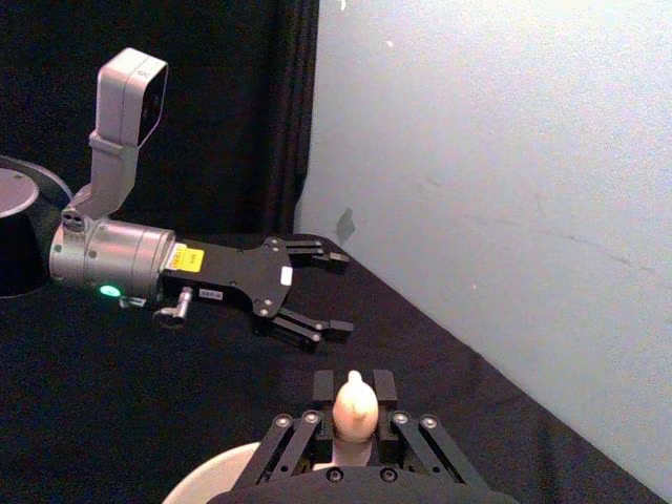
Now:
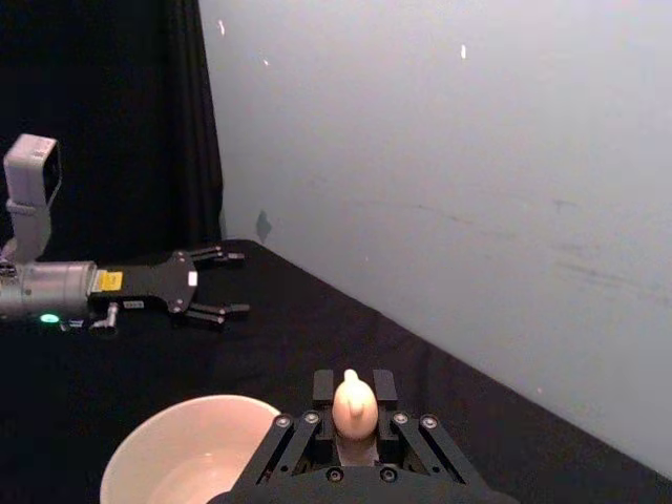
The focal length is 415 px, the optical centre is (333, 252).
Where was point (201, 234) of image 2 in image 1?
[274, 224]
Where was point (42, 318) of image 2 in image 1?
[102, 289]
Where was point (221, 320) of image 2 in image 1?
[316, 338]
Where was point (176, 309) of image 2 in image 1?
[263, 311]
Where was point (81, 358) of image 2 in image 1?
[133, 338]
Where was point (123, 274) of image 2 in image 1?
[204, 254]
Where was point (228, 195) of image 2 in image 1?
[310, 186]
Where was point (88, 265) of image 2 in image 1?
[167, 234]
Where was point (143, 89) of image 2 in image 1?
[245, 59]
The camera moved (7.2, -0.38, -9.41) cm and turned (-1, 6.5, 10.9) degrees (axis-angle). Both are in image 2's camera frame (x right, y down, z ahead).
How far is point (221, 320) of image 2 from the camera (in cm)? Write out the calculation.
Match in image 1: (316, 338)
Lens distortion: small
Without the rotation = (316, 338) rotated by (1, -6.5, -10.9) degrees = (285, 337)
Shift in x = 285 − 221 = 64 px
Pixels from centre = 285 − 333 = -48 px
Depth = (focal length × move right − pixels from centre × move ahead) ÷ shift = (415 × 7.2 − (-48) × (-9.41)) ÷ 64 = (2988 − 451.68) ÷ 64 = 2536.32 ÷ 64 = 39.6 cm
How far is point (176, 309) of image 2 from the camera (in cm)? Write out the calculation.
Match in image 1: (263, 311)
Lens distortion: small
Without the rotation = (263, 311) rotated by (1, -6.5, -10.9) degrees = (226, 322)
Shift in x = 226 − 176 = 50 px
Pixels from centre = 226 − 333 = -107 px
Depth = (focal length × move right − pixels from centre × move ahead) ÷ shift = (415 × 7.2 − (-107) × (-9.41)) ÷ 50 = (2988 − 1006.87) ÷ 50 = 1981.13 ÷ 50 = 39.6 cm
